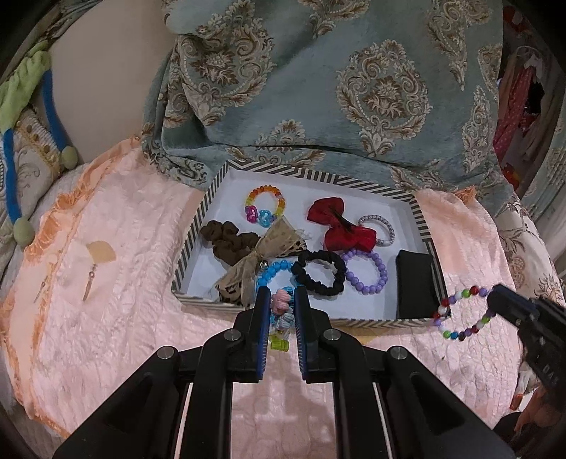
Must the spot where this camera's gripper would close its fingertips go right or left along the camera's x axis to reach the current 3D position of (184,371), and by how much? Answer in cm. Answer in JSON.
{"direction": "left", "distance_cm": 3.6}

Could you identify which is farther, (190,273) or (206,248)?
(206,248)

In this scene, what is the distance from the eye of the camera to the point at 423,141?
0.354 m

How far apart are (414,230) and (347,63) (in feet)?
1.049

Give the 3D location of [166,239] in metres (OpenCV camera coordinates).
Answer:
(-0.151, 0.004, 0.252)

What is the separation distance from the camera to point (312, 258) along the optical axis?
0.266 meters

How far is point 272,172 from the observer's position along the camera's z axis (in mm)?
335

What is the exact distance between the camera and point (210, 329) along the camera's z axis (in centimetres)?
20.2

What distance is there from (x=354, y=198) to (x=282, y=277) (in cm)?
19.0

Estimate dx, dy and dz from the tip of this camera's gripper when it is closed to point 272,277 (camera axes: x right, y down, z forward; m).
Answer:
(-0.012, 0.012, 0.120)

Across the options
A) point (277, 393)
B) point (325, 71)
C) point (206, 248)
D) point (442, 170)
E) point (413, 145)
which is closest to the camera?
point (277, 393)

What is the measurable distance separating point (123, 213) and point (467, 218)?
644mm

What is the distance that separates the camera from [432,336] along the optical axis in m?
0.215

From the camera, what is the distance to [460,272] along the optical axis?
0.922 ft

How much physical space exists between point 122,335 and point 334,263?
0.265 m

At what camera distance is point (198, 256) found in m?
0.254

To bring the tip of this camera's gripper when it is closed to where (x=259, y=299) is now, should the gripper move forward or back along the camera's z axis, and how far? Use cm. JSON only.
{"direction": "back", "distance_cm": 2.4}

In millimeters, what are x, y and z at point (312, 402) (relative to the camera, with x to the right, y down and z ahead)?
(29, 163, 167)

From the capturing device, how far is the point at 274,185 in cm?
34.1

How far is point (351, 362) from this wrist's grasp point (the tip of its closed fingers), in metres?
0.072

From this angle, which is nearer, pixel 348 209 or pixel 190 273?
pixel 190 273

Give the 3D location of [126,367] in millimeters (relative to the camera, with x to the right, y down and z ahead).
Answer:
(-160, 133, 147)

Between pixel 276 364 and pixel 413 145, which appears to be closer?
pixel 276 364

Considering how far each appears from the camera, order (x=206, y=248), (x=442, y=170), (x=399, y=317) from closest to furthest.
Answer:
1. (x=399, y=317)
2. (x=206, y=248)
3. (x=442, y=170)

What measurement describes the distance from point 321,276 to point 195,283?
0.150 metres

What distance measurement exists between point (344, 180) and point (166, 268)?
0.289m

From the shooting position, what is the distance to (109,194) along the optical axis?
0.295 meters
